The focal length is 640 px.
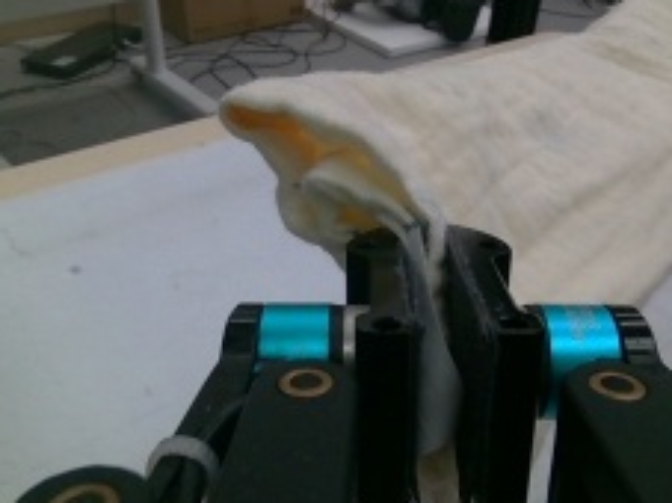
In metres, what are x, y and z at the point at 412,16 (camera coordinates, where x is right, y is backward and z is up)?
(0.304, -2.511, 0.924)

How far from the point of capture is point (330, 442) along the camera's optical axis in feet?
0.20

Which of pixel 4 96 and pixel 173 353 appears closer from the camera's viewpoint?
pixel 173 353

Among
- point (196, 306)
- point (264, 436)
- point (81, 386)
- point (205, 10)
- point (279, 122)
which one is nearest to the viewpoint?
point (264, 436)

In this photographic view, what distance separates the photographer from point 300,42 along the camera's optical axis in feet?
7.98

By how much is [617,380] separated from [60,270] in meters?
0.34

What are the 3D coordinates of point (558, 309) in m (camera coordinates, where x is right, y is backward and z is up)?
(0.030, -0.085, -0.008)

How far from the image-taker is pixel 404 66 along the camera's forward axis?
2.30 meters

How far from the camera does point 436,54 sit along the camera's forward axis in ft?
7.73

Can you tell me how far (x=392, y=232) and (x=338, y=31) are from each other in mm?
2532

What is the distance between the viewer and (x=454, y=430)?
9.0 centimetres

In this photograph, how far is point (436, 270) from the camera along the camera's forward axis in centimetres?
10.1

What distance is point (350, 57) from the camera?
7.695ft

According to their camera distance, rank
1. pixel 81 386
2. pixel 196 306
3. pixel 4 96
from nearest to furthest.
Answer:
pixel 81 386 → pixel 196 306 → pixel 4 96

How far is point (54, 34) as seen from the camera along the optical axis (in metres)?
2.34

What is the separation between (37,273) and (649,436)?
34.9cm

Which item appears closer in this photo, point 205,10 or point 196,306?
point 196,306

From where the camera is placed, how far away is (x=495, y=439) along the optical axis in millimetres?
79

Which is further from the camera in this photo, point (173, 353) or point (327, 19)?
point (327, 19)

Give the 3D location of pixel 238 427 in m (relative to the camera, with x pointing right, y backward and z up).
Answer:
(-0.010, -0.063, -0.017)

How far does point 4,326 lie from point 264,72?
2.00 metres

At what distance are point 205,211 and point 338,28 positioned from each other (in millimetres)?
2253

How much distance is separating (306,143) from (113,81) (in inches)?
85.59
